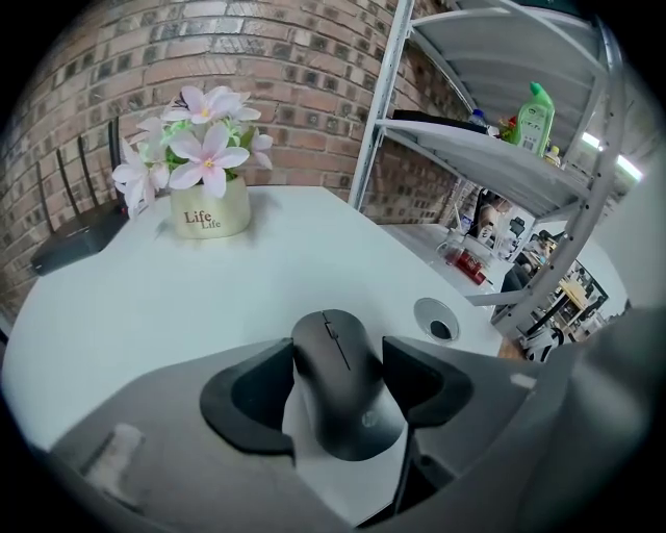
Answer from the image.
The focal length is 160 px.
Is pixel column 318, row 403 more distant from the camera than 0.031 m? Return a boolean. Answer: true
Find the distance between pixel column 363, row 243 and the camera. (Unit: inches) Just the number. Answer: 10.5
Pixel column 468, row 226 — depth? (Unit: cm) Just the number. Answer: 85.7
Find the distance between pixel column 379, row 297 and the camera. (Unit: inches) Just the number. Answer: 7.0
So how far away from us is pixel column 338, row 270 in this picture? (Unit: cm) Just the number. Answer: 20.1
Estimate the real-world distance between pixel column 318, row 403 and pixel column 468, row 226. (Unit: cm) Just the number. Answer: 123.0
